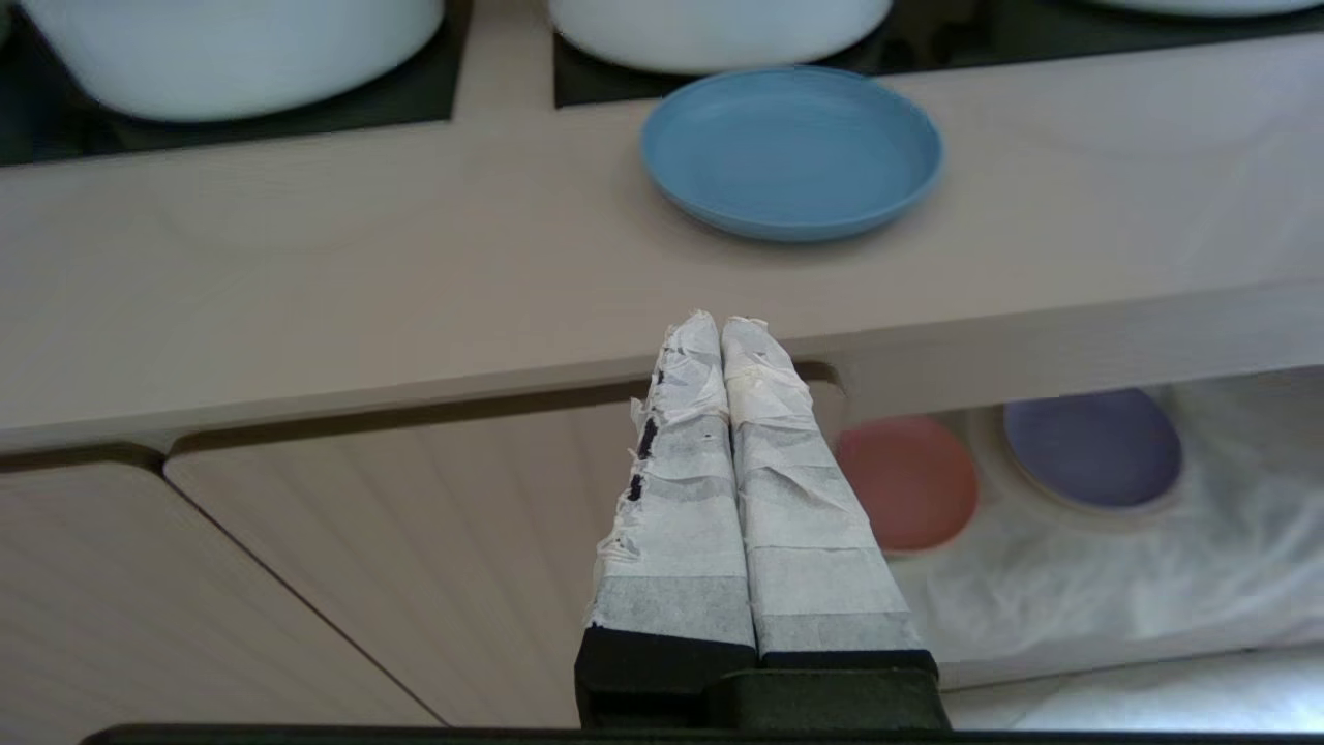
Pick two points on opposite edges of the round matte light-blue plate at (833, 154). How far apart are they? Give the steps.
True span ≈ 19.3 cm
Edges: (642, 154), (942, 154)
Span in pixels = 942 - 642 = 300 px
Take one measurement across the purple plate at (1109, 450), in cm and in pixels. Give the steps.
True span ≈ 18.3 cm
Edges: (1020, 461), (1179, 442)
Span in pixels = sqrt((1179 - 1020)^2 + (461 - 442)^2) = 160 px
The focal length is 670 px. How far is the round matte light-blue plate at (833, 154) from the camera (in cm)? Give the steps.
Distance from the camera = focal length * true span / span in pixels = 670 * 19.3 / 300 = 43.1 cm
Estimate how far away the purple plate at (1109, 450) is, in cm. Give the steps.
Distance from the camera = focal length * true span / span in pixels = 670 * 18.3 / 160 = 76.6 cm
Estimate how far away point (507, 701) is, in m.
0.739
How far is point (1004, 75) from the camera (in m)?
0.540
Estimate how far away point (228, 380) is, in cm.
36.7
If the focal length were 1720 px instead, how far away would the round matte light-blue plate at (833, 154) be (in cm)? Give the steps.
Distance from the camera = focal length * true span / span in pixels = 1720 * 19.3 / 300 = 110.7 cm
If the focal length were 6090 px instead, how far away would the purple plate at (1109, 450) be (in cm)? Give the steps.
Distance from the camera = focal length * true span / span in pixels = 6090 * 18.3 / 160 = 696.5 cm
